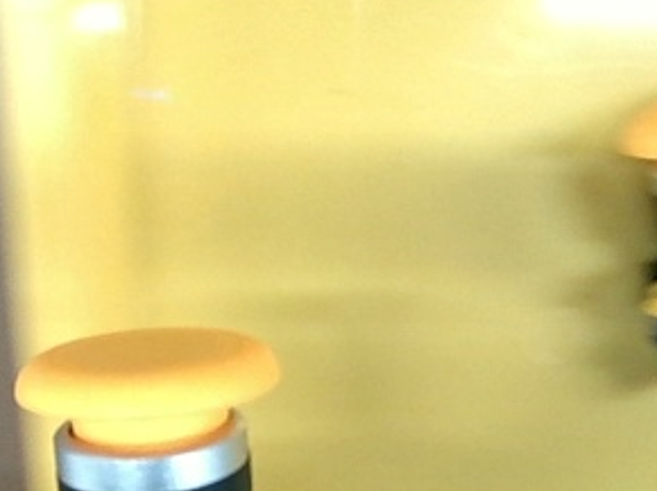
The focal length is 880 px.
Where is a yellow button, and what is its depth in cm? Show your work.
Location: (148, 390)
Edge pixels: (16, 390), (268, 390)
Apparent size = 268 - 16 = 252 px
True size ≈ 3.7 cm
Distance = focal length · true size / apparent size = 880 · 3.7 / 252 = 12.9 cm
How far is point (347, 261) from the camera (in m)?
0.23
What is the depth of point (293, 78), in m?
0.21
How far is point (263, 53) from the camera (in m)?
0.21
